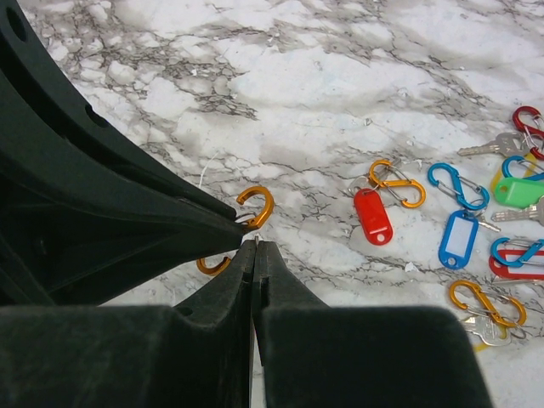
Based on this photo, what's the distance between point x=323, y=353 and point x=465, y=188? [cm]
My estimate is 28.7 centimetres.

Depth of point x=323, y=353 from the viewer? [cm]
The camera is 3.1 centimetres from point x=323, y=353.

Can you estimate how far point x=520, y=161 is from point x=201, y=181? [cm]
I'd say 26.6 centimetres.

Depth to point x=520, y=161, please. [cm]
Roughly 26.4 centimetres from the viewpoint.

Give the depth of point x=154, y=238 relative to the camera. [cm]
12.9 centimetres or so.

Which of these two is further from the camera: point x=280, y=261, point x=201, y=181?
Point x=201, y=181 is further.

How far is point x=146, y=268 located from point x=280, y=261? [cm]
Straight line: 6.6 centimetres.

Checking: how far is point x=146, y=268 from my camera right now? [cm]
14.5 centimetres from the camera.

